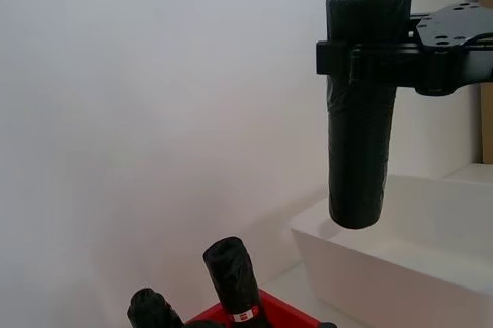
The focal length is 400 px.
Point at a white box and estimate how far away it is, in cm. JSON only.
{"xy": [416, 274], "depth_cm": 36.2}
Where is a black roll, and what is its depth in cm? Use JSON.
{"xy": [228, 261], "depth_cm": 39.4}
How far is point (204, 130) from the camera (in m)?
0.542
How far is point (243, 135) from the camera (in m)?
0.572
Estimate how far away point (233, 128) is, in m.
0.562
